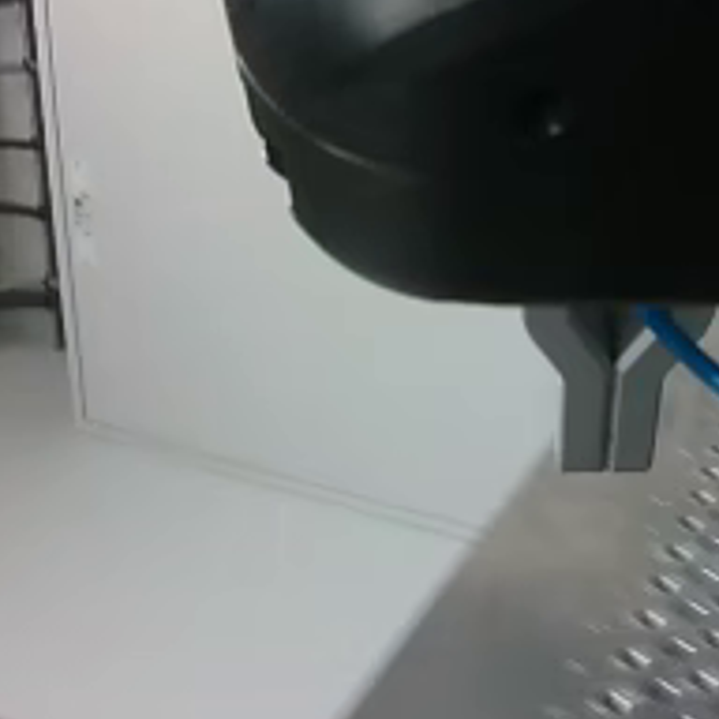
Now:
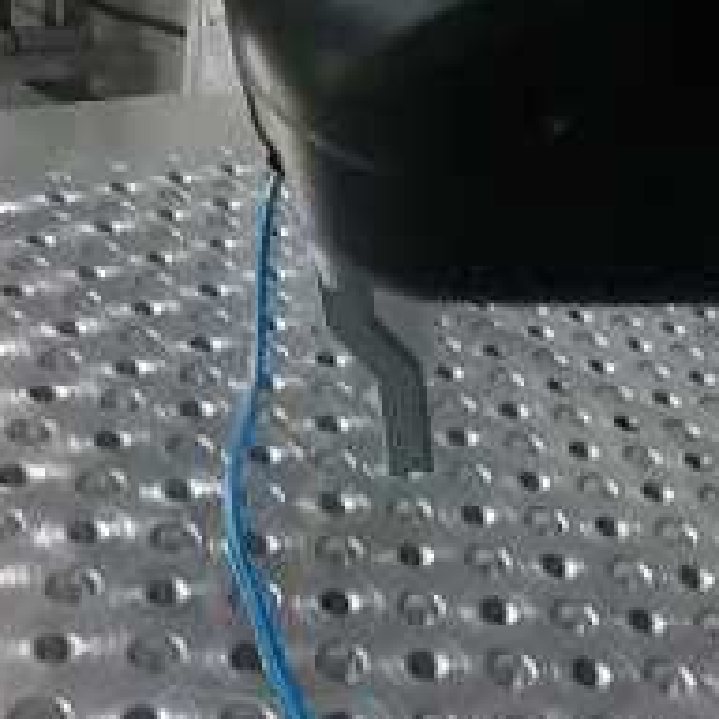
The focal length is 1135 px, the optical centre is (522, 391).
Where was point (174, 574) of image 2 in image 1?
out of view
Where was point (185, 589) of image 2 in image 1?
out of view
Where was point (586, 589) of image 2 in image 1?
out of view
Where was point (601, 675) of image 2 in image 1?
out of view
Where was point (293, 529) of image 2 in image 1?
out of view
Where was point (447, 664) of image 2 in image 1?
out of view
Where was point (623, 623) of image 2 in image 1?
out of view
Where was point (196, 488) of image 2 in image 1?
out of view
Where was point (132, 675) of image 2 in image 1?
out of view
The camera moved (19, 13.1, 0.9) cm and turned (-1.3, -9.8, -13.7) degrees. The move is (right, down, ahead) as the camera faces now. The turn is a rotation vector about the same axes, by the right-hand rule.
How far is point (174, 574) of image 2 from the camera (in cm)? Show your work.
Match in image 1: out of view, so can't triangulate
Estimated depth ≈ 19.1 cm
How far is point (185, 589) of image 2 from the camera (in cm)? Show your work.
Match in image 1: out of view, so can't triangulate
Estimated depth ≈ 18.9 cm
